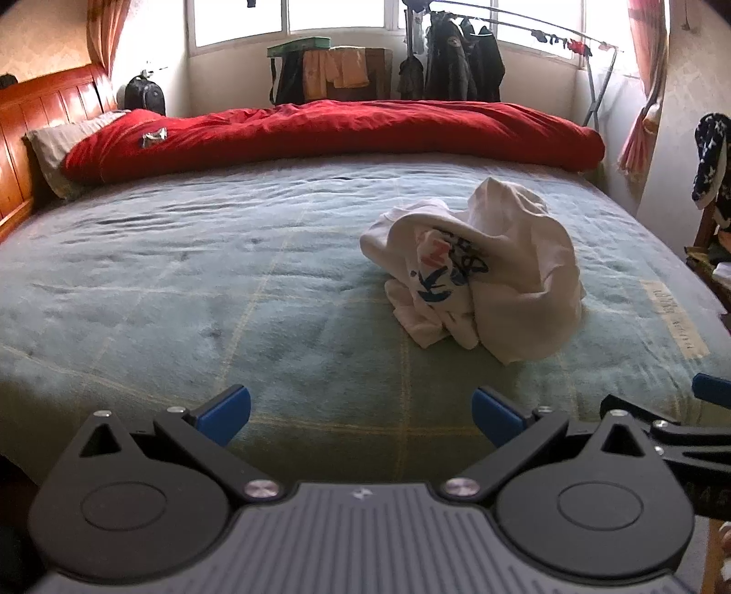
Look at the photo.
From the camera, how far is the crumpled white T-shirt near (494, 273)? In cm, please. 26.5
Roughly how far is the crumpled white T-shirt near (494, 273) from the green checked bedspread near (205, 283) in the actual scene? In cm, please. 31.5
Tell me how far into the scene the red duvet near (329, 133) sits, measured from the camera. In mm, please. 776
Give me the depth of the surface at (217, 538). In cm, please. 4.4
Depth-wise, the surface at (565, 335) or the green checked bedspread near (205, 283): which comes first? surface at (565, 335)
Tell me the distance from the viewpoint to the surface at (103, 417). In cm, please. 7.4
